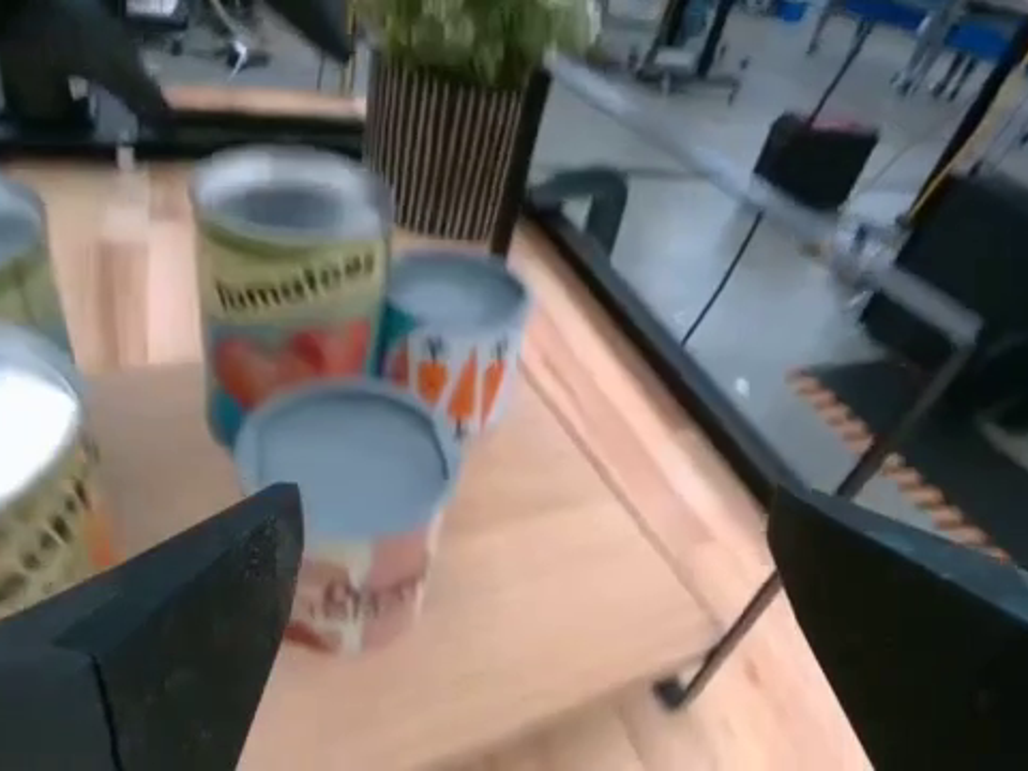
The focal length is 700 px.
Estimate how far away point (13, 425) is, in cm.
13.6
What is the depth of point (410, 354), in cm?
26.9
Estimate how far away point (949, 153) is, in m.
2.57
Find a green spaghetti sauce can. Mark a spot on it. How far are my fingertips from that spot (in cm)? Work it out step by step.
Where the fingertips would meet: at (548, 509), depth ≈ 10.9 cm
Green spaghetti sauce can: at (294, 204), depth ≈ 23.2 cm
Ahead = object depth − fingertip depth = 23.2 − 10.9 = 12.3 cm
Right of the fingertips ≈ -7.3 cm
Down from the fingertips ≈ -8.1 cm
Straight-line distance = √(ahead² + right² + down²) = √(12.3² + (-7.3)² + (-8.1)²) = 16.4 cm
